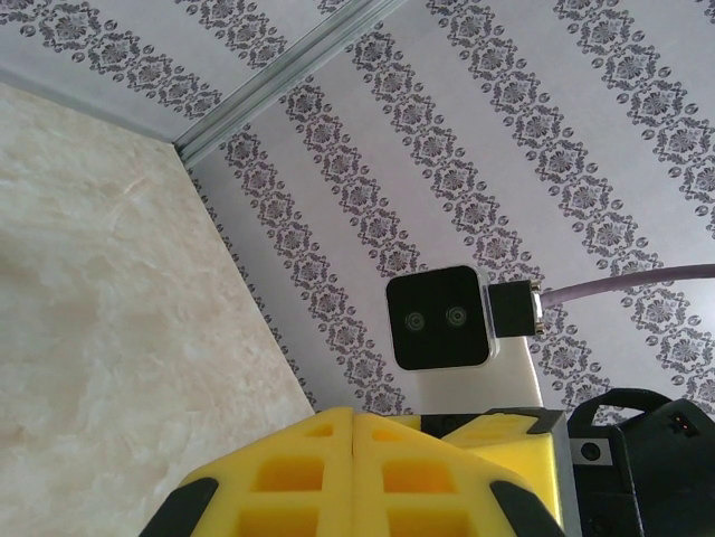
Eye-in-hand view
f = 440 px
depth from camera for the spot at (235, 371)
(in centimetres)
roughly 52 cm

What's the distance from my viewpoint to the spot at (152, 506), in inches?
roughly 13 in

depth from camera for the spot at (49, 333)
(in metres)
roughly 0.34 m

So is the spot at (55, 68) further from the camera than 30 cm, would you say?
yep

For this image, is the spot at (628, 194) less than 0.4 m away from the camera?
nope

